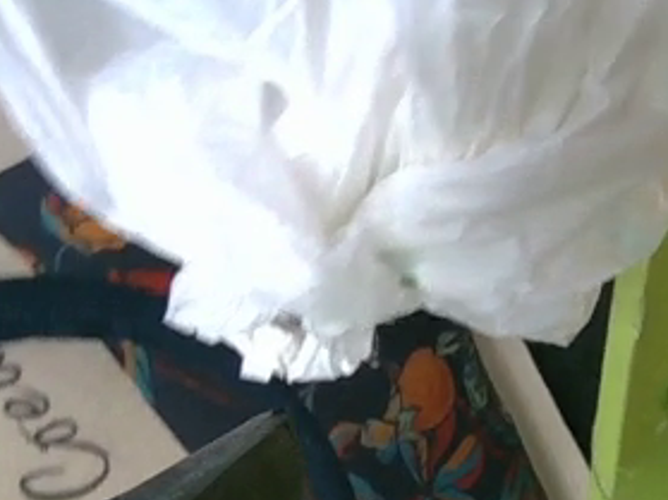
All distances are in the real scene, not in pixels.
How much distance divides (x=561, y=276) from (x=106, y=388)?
0.504 ft

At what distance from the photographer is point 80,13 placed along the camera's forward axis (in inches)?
7.17

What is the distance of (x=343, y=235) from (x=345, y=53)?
0.099 ft

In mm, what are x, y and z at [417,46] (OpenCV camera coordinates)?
(13, -29, 151)

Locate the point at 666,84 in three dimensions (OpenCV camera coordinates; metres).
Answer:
(0.052, -0.026, 0.156)

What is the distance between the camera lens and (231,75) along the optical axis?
175 millimetres

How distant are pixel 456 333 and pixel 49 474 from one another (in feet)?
0.529

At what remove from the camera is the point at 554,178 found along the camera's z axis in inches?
6.30

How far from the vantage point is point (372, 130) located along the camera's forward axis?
167 millimetres

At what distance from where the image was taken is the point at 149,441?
0.291 metres

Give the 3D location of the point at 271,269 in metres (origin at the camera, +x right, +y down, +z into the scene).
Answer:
(-0.009, 0.003, 0.177)

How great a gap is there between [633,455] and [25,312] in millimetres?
180

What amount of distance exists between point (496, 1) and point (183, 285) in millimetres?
79

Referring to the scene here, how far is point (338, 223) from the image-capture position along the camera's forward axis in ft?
0.572

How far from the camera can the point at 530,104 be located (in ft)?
0.502

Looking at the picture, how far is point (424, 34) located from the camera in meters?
0.149

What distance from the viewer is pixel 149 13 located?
6.64 inches
